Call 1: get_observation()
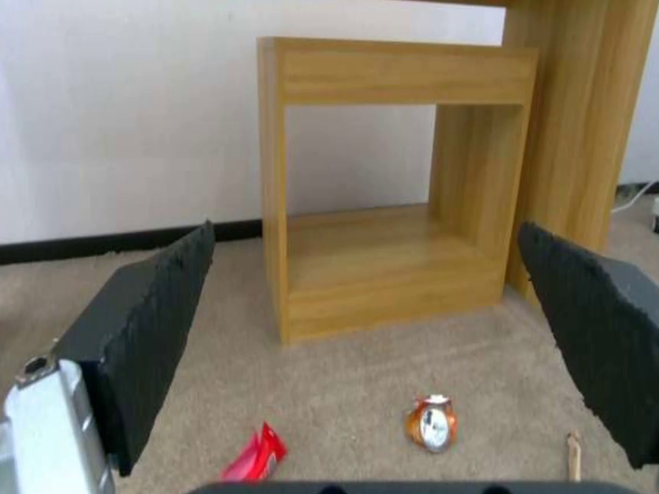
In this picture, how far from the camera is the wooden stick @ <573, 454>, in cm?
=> 61.9 cm
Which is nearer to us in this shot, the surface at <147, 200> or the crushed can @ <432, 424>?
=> the crushed can @ <432, 424>
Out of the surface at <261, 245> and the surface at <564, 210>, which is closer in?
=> the surface at <564, 210>
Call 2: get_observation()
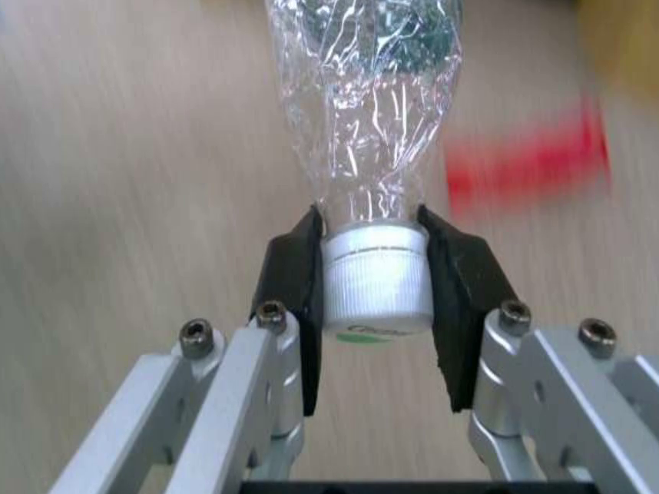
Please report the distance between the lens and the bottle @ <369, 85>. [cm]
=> 11.8 cm
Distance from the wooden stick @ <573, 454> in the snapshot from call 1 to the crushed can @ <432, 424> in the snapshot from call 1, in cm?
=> 23.9 cm
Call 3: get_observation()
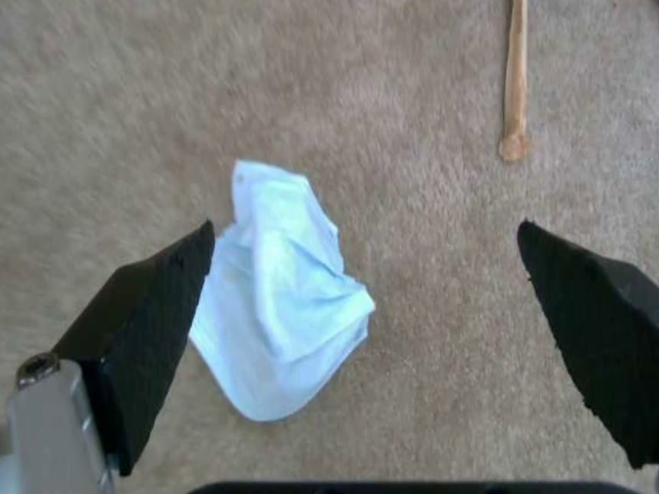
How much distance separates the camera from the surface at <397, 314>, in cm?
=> 27.1 cm
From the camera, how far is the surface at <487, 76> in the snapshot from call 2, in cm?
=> 58.2 cm
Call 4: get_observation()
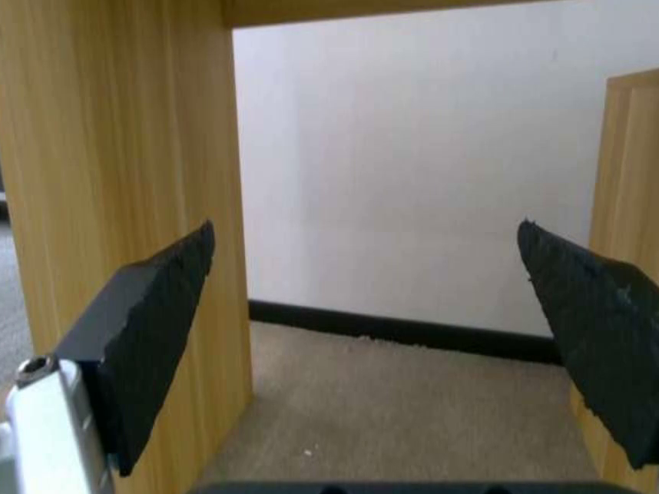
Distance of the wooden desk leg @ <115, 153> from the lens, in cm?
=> 43.7 cm
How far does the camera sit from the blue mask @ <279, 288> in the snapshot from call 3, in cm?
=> 22.5 cm
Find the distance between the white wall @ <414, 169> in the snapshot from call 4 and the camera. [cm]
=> 86.9 cm
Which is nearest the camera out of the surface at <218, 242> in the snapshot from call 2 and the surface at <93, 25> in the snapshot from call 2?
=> the surface at <218, 242> in the snapshot from call 2
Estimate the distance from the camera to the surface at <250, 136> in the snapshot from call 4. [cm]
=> 97.2 cm
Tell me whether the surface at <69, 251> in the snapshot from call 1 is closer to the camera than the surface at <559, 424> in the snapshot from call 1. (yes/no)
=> no
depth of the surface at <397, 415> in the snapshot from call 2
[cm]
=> 25.0 cm
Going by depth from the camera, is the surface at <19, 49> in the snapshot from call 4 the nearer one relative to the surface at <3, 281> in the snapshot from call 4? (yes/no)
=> yes
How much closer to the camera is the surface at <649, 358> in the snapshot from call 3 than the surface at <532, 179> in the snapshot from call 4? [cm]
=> 72.3 cm
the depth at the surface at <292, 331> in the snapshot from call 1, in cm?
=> 84.0 cm
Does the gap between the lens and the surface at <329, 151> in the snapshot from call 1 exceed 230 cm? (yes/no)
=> no
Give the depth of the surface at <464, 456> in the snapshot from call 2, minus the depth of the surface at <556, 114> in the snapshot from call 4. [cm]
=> -52.1 cm
